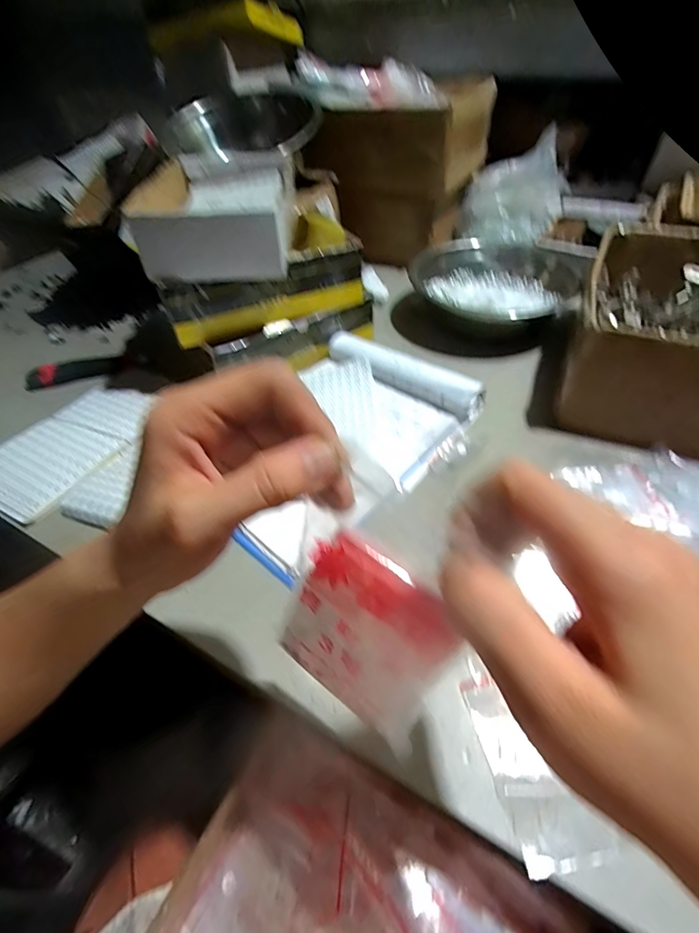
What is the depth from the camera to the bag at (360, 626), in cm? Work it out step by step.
Edge pixels: (302, 582), (434, 682)
Actual size across the view ~ 8.2 cm
Size in pixels = sqrt((434 - 302)**2 + (682 - 582)**2) = 166 px
Focal length ~ 420 px
Distance = focal length * actual size / size in pixels = 420 * 8.2 / 166 = 20.7 cm
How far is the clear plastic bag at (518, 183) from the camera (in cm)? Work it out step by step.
Edge pixels: (457, 235), (559, 167)
Actual size across the view ~ 22.5 cm
Size in pixels = sqrt((559 - 457)**2 + (235 - 167)**2) = 123 px
Distance = focal length * actual size / size in pixels = 420 * 22.5 / 123 = 76.8 cm
